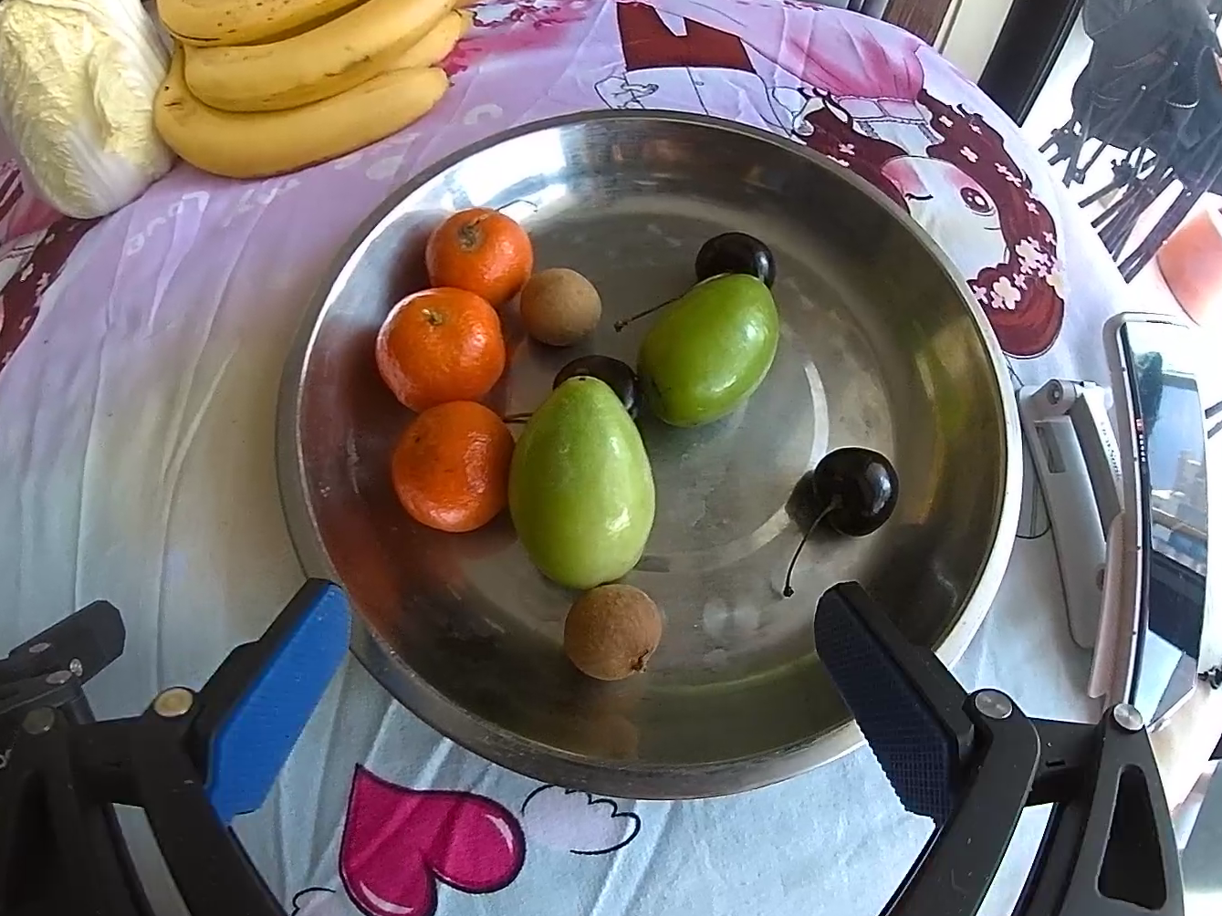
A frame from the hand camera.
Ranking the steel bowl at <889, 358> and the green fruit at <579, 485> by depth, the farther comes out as the steel bowl.
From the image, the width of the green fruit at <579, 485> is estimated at 36 mm.
